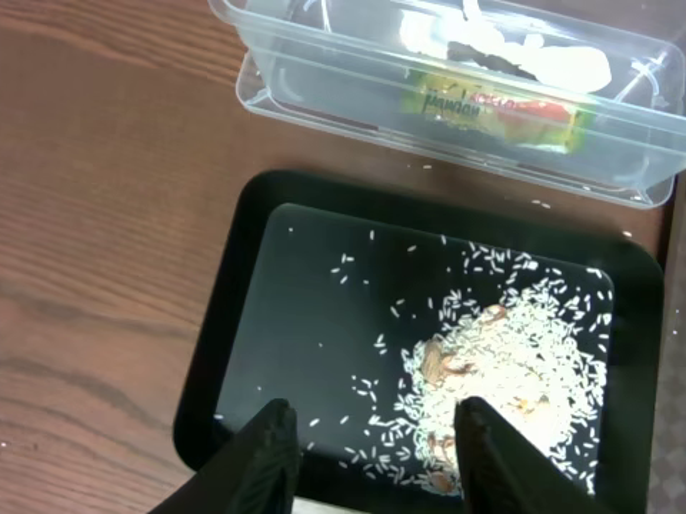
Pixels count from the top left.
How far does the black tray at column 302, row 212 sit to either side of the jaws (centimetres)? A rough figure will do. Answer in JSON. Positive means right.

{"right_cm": -5}

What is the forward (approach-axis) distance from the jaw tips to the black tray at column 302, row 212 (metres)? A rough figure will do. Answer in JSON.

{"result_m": 0.24}

